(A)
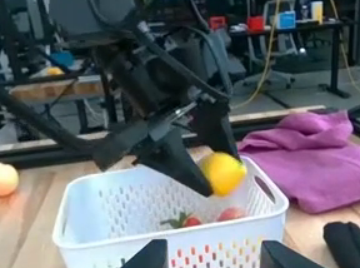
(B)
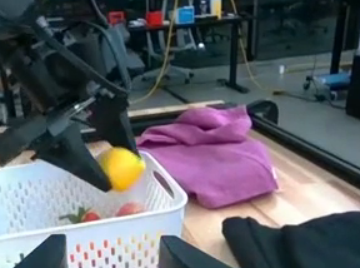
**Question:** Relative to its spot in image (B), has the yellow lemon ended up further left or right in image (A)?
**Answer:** right

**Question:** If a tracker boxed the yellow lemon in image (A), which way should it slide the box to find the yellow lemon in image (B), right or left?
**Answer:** left

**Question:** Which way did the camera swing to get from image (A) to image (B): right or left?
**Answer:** right

